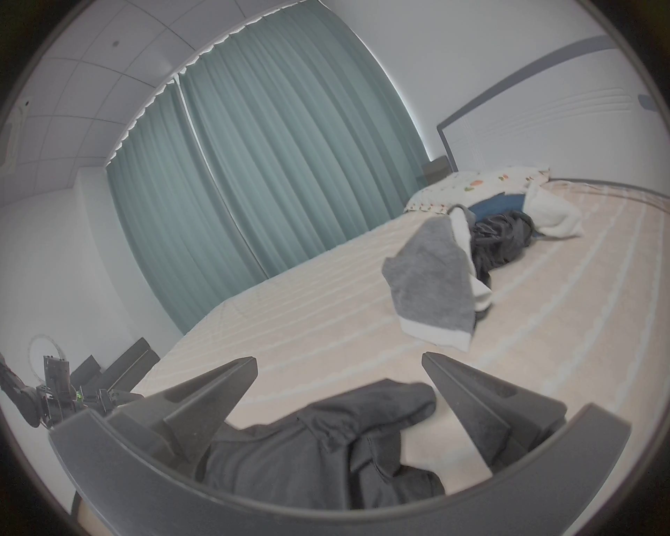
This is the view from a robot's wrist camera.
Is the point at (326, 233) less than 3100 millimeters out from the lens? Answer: Yep.
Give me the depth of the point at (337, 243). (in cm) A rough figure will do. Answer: About 151 centimeters.
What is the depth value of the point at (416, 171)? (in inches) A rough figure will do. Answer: About 52 inches.
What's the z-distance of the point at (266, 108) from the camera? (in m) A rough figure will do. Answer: About 1.13 meters.
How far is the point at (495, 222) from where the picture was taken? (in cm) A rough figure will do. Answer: About 26 centimeters.
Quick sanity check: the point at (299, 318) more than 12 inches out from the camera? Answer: Yep.
